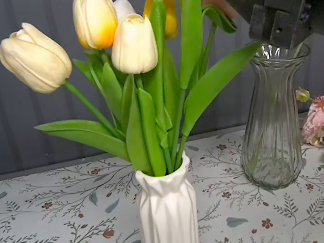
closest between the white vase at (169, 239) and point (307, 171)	white vase at (169, 239)
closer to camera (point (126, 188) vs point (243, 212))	point (243, 212)
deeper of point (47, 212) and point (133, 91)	point (47, 212)
